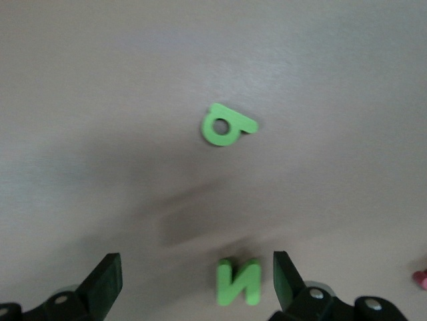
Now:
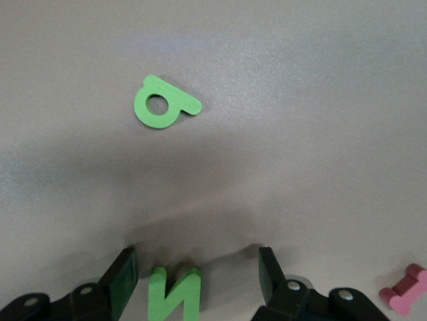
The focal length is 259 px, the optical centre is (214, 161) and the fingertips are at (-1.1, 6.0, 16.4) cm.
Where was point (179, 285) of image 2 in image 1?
[241, 274]
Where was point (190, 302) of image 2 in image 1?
[251, 287]
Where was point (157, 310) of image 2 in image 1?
[224, 294]
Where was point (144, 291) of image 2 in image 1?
[212, 280]
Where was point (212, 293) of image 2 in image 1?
[271, 277]
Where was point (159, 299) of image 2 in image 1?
[226, 285]
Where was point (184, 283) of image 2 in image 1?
[245, 273]
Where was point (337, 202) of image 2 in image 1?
[372, 199]
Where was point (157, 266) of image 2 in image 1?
[223, 258]
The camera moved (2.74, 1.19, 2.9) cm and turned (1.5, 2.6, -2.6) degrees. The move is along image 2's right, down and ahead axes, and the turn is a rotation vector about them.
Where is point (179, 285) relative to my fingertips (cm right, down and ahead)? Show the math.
Match in image 1: (241, 274)
Lens distortion: small
Without the rotation = (241, 274) rotated by (-1.5, -2.6, 2.6) degrees = (224, 283)
Disparity in x = 224 - 179 = 45 px
Pixels from centre = 224 - 214 = 10 px
Depth = (focal length · move right - pixels from centre · move ahead) / disparity = (259 · 2.74 - 10 · 2.9) / 45 = (709.66 - 29) / 45 = 680.66 / 45 = 15.1 cm
Right of the camera = (x - centre x) · depth / focal length = (179 - 214) · 15.1 / 259 = -2.0 cm
Down from the camera = (y - centre y) · depth / focal length = (285 - 161) · 15.1 / 259 = 7.2 cm
Offset = (right, down, depth) - fingertips = (-2.0, 7.2, 15.1) - (-1.1, 6.0, 16.4) = (-0.9, 1.2, -1.3) cm
If I closed now, would that point be between the fingertips? maybe
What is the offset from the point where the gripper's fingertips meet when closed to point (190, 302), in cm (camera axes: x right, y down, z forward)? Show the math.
Match in image 1: (251, 287)
Lens distortion: small
Without the rotation = (251, 287) rotated by (-1.5, -2.6, 2.6) degrees = (234, 296)
Disparity in x = 234 - 190 = 44 px
Pixels from centre = 234 - 214 = 20 px
Depth = (focal length · move right - pixels from centre · move ahead) / disparity = (259 · 2.74 - 20 · 2.9) / 44 = (709.66 - 58) / 44 = 651.66 / 44 = 14.8 cm
Right of the camera = (x - centre x) · depth / focal length = (190 - 214) · 14.8 / 259 = -1.4 cm
Down from the camera = (y - centre y) · depth / focal length = (302 - 161) · 14.8 / 259 = 8.1 cm
Offset = (right, down, depth) - fingertips = (-1.4, 8.1, 14.8) - (-1.1, 6.0, 16.4) = (-0.3, 2.1, -1.6) cm
If I closed now, would that point be between the fingertips? no
